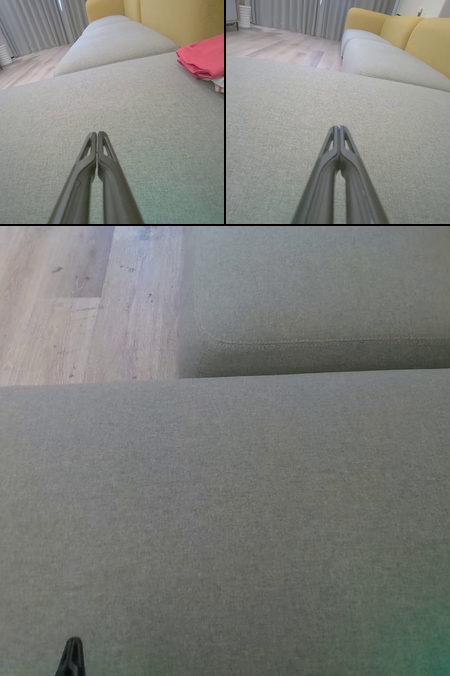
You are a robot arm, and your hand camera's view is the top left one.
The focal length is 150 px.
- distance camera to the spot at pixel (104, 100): 268 millimetres.
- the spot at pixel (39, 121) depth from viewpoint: 246 millimetres.
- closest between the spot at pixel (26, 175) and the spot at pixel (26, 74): The spot at pixel (26, 175).
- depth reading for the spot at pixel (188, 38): 627 millimetres.
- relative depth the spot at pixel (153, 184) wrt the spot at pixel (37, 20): -3099 millimetres.
